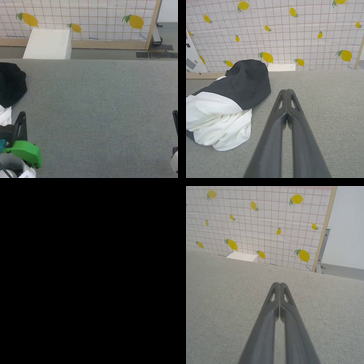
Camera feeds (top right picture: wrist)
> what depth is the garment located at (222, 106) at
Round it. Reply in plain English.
It's 0.23 m away.
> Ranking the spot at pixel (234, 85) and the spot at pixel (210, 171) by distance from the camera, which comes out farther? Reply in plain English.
That's the spot at pixel (234, 85).
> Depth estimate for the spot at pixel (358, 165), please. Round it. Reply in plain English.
0.19 m, roughly.
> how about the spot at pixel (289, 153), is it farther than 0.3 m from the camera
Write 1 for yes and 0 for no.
0
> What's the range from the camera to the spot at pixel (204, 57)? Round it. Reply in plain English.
The depth is 1.00 m.
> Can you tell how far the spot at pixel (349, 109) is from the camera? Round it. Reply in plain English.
I'd estimate 0.27 m.
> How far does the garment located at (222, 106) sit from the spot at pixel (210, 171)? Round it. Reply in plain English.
0.11 m
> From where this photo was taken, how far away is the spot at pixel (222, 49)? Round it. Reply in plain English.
0.93 m.
